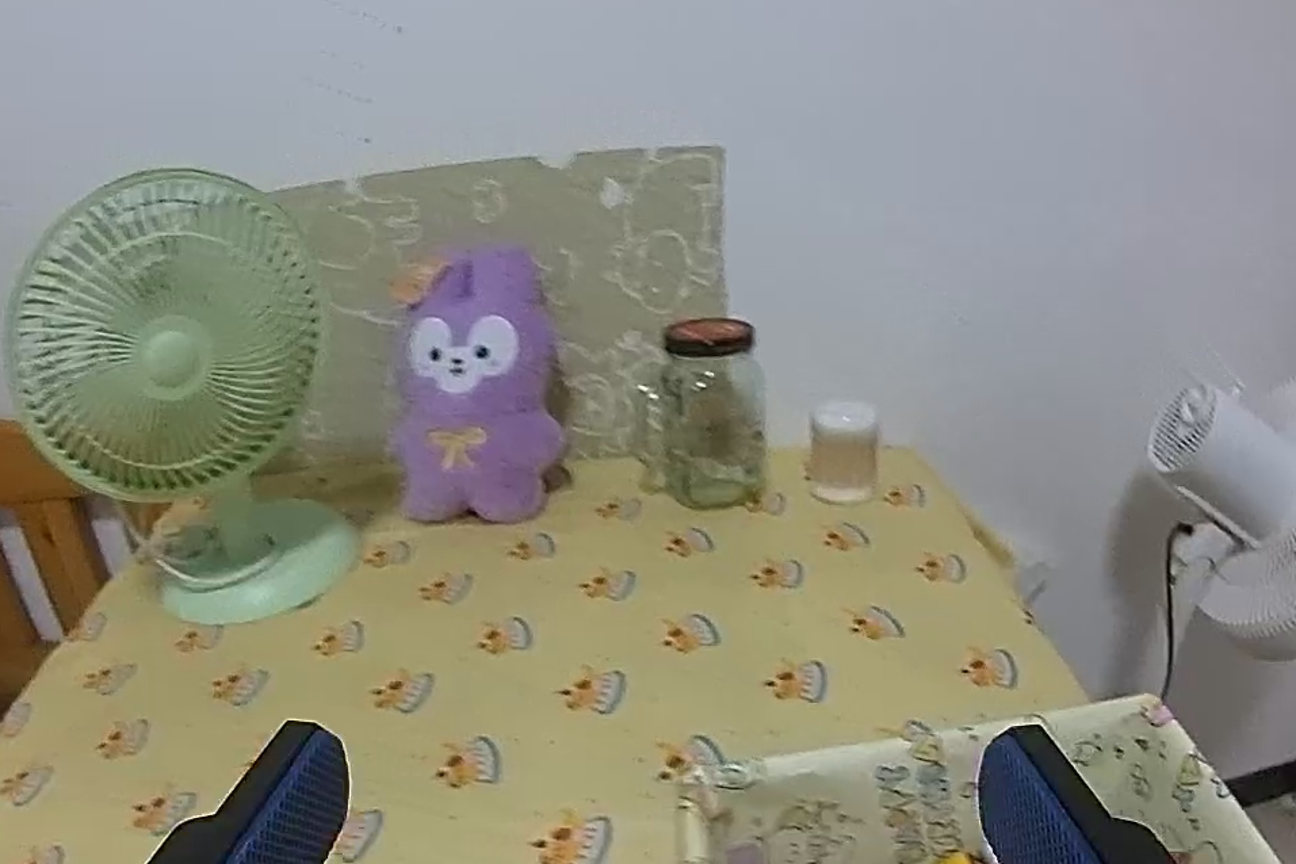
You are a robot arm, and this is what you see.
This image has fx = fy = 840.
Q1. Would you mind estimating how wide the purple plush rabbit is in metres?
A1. 0.118m

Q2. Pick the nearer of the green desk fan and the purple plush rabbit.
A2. The green desk fan

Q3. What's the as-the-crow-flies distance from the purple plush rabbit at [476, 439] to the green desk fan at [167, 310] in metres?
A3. 0.271m

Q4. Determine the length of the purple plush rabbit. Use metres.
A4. 0.222m

